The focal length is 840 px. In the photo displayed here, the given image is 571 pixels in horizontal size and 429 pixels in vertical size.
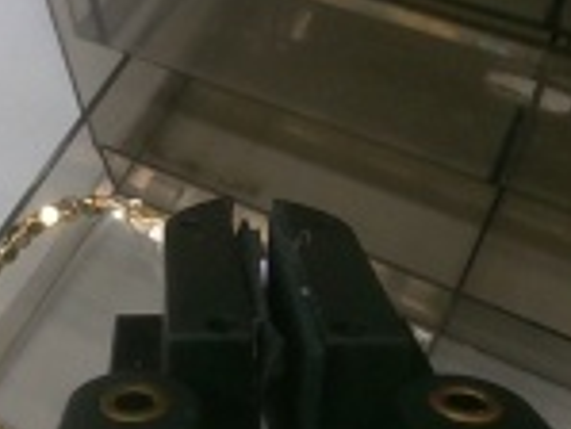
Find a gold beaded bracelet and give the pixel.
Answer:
[1, 327]

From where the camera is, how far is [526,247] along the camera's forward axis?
0.553ft

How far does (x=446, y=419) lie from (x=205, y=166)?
0.388 feet

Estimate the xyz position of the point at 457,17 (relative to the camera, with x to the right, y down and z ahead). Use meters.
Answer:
(0.022, -0.025, 0.112)

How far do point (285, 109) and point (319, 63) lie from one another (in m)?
0.015

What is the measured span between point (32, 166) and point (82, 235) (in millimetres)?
26

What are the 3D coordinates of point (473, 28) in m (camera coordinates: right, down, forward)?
(0.023, -0.024, 0.112)

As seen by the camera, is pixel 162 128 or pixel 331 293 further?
pixel 162 128

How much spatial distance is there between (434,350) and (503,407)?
8.8 centimetres

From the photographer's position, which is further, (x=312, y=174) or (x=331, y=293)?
(x=312, y=174)

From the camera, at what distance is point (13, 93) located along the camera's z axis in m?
0.198

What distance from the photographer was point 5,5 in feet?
0.702

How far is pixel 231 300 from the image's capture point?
3.23 inches

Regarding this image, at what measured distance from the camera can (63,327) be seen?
6.37 inches

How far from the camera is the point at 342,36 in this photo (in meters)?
0.123

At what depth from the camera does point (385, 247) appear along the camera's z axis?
0.171 meters

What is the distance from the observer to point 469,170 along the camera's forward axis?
13.3 centimetres
